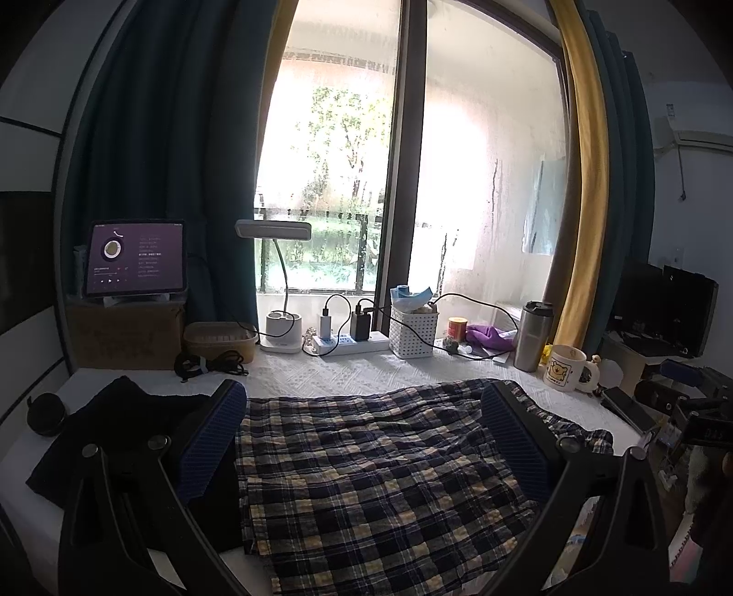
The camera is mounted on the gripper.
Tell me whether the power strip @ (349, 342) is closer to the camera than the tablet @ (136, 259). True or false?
false
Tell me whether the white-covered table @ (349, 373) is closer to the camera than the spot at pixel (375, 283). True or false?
true
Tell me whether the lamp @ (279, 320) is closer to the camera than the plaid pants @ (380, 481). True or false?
false
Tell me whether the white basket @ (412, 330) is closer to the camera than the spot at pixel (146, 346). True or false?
false
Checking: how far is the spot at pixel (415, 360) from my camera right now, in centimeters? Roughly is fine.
Around 68 cm.
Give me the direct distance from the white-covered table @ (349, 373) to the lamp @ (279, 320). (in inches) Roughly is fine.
I get 9 in.
